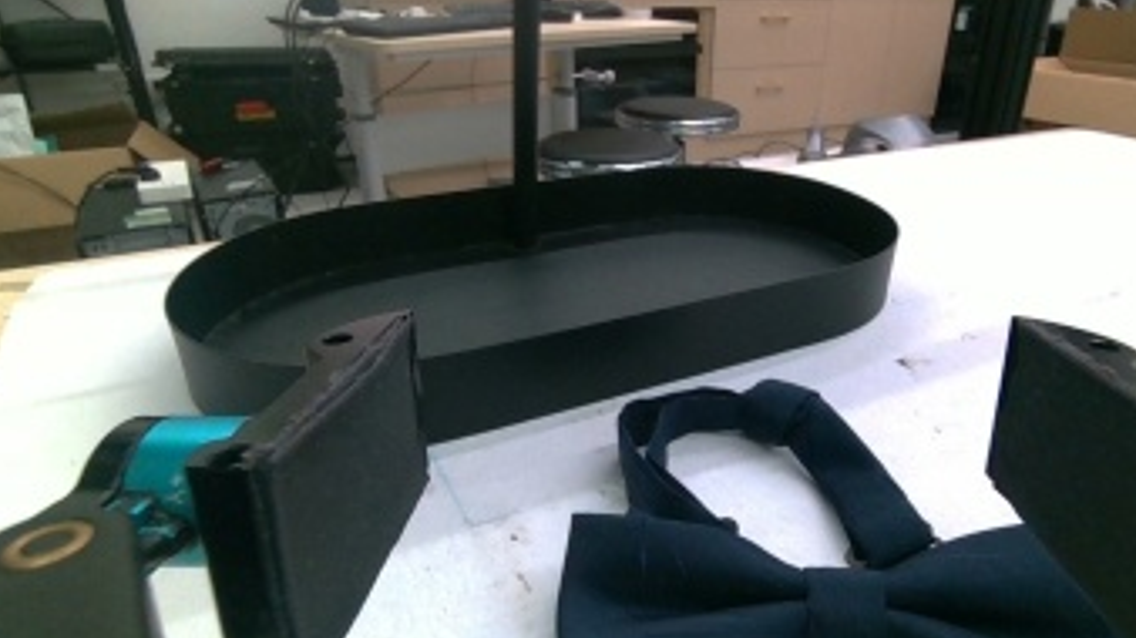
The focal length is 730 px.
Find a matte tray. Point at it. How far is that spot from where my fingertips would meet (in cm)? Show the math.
Where the fingertips would meet: pixel (697, 367), depth: about 11.4 cm
Matte tray: pixel (697, 270), depth: about 35.0 cm
Ahead = object depth - fingertip depth = 35.0 - 11.4 = 23.6 cm
Right of the fingertips: about 2.0 cm
Down from the fingertips: about -3.1 cm
Straight-line distance = sqrt(ahead^2 + right^2 + down^2) = sqrt(23.6^2 + 2.0^2 + (-3.1)^2) = 23.9 cm
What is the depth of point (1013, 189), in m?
0.497
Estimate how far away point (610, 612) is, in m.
0.154
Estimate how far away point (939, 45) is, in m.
3.683
